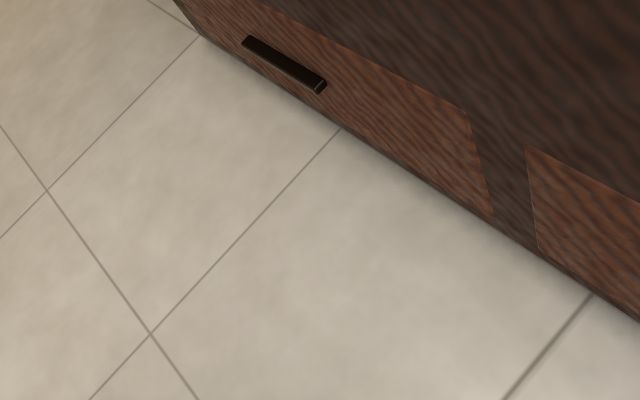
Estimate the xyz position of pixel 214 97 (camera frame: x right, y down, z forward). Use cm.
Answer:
(-27.9, -27.1, 147.8)

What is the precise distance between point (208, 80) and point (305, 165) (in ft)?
1.473

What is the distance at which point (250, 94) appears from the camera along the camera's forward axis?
4.695 feet

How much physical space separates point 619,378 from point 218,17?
1022 millimetres

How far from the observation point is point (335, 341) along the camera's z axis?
41.04 inches

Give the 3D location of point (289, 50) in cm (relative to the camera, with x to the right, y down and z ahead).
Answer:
(-5.6, -27.4, 102.2)

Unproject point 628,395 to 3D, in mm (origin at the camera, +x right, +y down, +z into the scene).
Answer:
(460, 291, 832)

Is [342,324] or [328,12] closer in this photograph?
[328,12]

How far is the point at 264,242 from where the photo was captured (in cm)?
120.5

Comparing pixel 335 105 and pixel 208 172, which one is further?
pixel 208 172

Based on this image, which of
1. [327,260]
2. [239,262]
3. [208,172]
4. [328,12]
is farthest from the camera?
[208,172]

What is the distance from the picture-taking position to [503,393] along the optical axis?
2.940ft

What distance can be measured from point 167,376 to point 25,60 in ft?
4.436

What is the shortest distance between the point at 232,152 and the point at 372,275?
50.0 cm

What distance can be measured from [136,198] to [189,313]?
1.245 feet

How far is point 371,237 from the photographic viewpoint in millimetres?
1113

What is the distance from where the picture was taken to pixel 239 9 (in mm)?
1047

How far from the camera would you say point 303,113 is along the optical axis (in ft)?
4.373

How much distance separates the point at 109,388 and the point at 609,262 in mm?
995

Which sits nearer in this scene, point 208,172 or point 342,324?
point 342,324

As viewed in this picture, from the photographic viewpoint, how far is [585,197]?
62.7 centimetres

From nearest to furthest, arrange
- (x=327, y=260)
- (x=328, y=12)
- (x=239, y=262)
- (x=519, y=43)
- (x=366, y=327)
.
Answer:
(x=519, y=43) → (x=328, y=12) → (x=366, y=327) → (x=327, y=260) → (x=239, y=262)

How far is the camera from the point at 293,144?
1.300 metres
